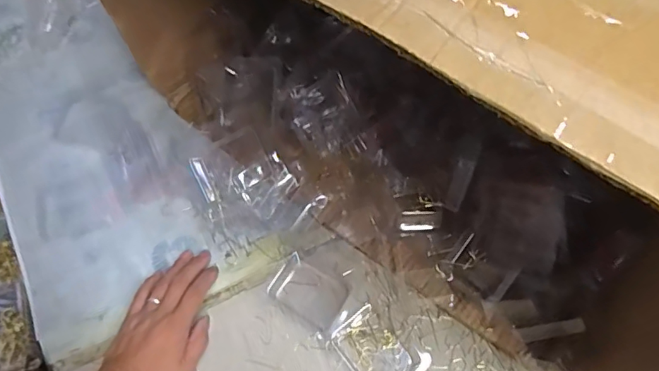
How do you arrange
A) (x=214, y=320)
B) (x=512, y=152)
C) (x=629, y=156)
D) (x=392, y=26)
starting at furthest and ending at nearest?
(x=214, y=320) > (x=512, y=152) > (x=392, y=26) > (x=629, y=156)

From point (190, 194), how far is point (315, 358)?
0.24 m

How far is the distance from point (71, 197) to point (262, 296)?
0.25 m

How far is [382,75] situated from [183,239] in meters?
0.29

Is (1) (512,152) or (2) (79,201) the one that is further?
(2) (79,201)

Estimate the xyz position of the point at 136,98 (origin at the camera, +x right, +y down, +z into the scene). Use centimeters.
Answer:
(-24.8, -11.2, 64.7)

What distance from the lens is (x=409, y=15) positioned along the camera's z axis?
0.833ft

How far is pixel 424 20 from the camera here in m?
0.25

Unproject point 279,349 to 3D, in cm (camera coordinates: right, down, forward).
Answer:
(-5.1, 17.0, 52.0)

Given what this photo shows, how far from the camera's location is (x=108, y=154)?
1.984 feet

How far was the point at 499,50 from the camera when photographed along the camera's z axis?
0.24 m

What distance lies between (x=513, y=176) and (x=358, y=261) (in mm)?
189

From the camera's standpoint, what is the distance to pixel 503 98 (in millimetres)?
235

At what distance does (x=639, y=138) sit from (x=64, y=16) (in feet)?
2.37

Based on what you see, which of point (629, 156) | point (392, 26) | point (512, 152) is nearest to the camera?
point (629, 156)

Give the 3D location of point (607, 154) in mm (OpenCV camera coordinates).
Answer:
(127, -14, 222)

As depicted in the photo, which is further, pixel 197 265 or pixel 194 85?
pixel 194 85

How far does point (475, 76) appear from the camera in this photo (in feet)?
0.79

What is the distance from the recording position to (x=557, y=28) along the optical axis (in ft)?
0.80

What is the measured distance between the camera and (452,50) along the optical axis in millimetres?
245

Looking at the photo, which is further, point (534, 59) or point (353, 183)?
point (353, 183)

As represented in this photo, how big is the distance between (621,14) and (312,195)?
0.38 m

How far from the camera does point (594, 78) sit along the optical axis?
23.2 cm
